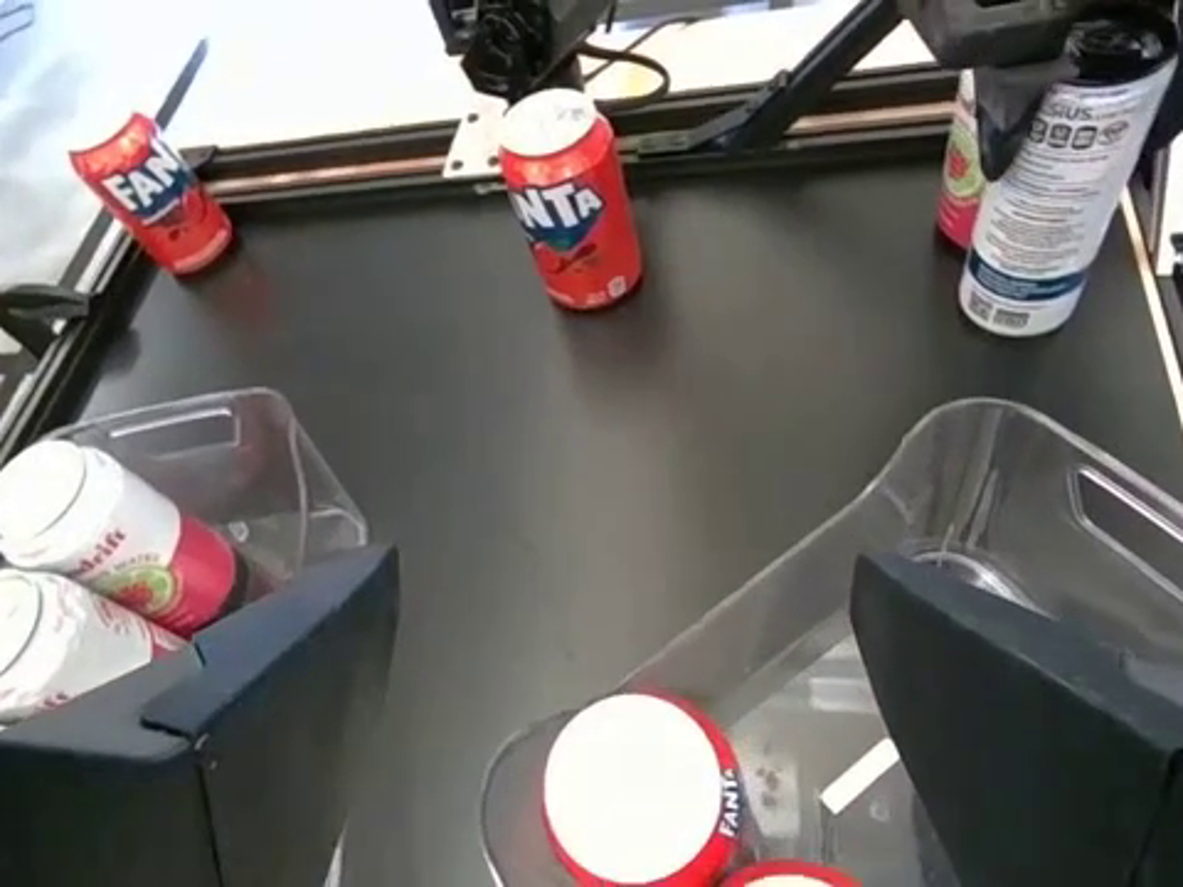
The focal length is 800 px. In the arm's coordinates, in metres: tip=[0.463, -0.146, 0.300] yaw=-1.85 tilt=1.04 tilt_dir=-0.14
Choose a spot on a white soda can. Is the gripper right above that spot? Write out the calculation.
White soda can: at (35, 641)
Where the gripper would land: (715, 850)
Gap right in the image ~ -0.272 m
Gap up in the image ~ 0.093 m
Image right, in the arm's axes = (cos(yaw), sin(yaw)) = (cos(-1.85), sin(-1.85)) = (-0.276, -0.961)
Image up, in the arm's axes = (-sin(yaw), cos(yaw)) = (0.961, -0.276)
Move = gap right * image right + gap up * image up = -0.272 * (-0.276, -0.961) + 0.093 * (0.961, -0.276) = (0.164, 0.236) m
Goal = tip + move = (0.463, -0.146) + (0.164, 0.236) = (0.627, 0.090) m
Distance to move = sqrt(0.164**2 + 0.236**2) = 0.287 m
Lined up (within 0.02 m)? 0.287 >= 0.02, so no
